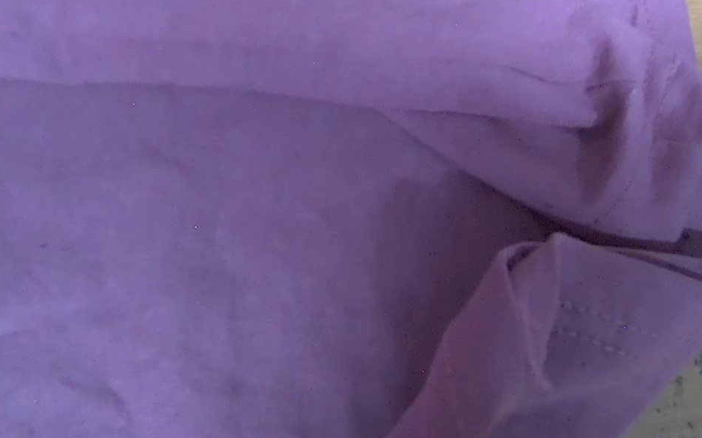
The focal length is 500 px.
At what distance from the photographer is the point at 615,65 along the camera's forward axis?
12.5cm

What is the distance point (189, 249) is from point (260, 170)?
0.084 feet

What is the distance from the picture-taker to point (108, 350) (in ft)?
0.44

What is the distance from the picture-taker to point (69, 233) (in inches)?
5.47

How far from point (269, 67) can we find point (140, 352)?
0.241ft

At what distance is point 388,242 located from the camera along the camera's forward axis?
0.443 ft

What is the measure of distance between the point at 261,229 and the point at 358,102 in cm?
4.1

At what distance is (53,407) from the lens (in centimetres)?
13.3

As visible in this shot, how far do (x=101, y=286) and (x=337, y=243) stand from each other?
58 millimetres

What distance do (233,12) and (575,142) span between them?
95 mm

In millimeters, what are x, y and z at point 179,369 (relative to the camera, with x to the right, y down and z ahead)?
(-40, 34, 133)

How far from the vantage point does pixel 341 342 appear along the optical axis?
13.2 cm

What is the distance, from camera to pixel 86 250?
0.14 m

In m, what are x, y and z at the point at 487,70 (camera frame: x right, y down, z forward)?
(0.037, -0.037, 0.128)

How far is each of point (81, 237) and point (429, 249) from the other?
88mm

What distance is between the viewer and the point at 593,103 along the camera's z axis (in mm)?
127

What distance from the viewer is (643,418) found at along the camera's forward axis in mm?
129

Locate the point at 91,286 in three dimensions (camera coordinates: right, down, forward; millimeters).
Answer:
(-62, 15, 137)
